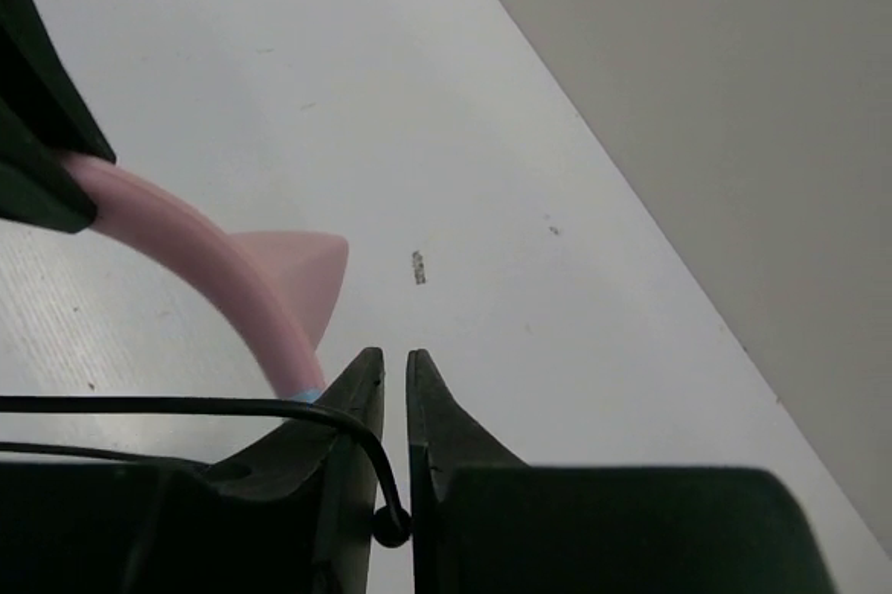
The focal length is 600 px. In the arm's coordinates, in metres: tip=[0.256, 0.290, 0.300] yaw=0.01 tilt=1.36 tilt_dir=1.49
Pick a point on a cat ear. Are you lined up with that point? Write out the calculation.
Cat ear: pixel (304, 262)
Going straight down, the gripper lands at: (227, 498)
Gap right in the image ≈ -0.017 m (measured in the arm's xy plane; from this camera angle, the point appears right of the landing spot)
Gap up in the image ≈ 0.046 m
Image right, in the arm's axes = (cos(yaw), sin(yaw)) = (cos(0.01), sin(0.01)) = (1.000, 0.010)
Image up, in the arm's axes = (-sin(yaw), cos(yaw)) = (-0.010, 1.000)
Move = gap right * image right + gap up * image up = -0.017 * (1.000, 0.010) + 0.046 * (-0.010, 1.000) = (-0.017, 0.046) m
New position = tip + move = (0.256, 0.290) + (-0.017, 0.046) = (0.239, 0.336) m
Distance to move = sqrt((-0.017)^2 + 0.046^2) = 0.049 m
Lined up (within 0.02 m)? 0.049 >= 0.02, so no
